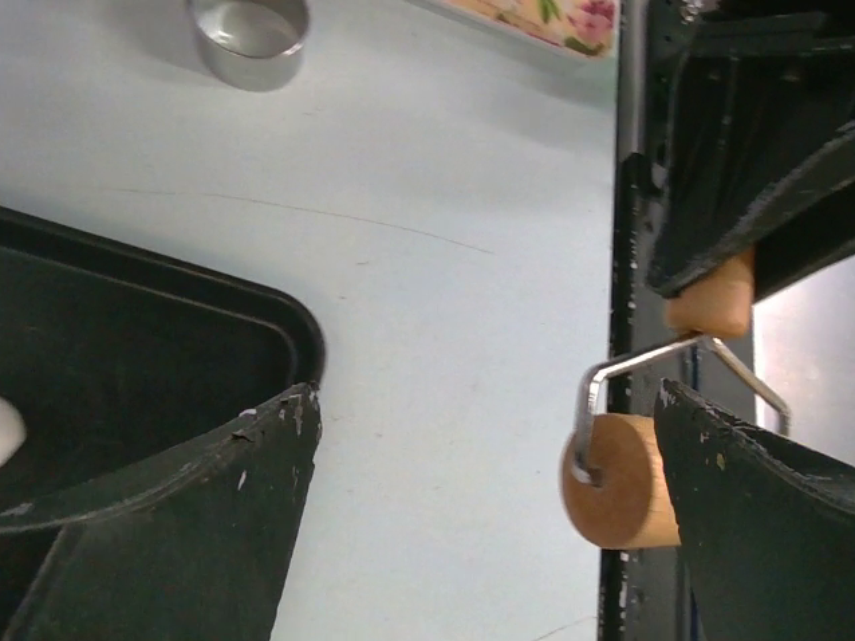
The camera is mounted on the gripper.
If this photo were mirrored left to right, would the wooden handle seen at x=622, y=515 end up on the right half?
Options: no | yes
Answer: no
Suppose a robot must pull the wooden handle, not push it, so it ends up further off-centre in the image. Which side of the wooden handle should the gripper hold, left or right?
Options: right | left
Answer: right
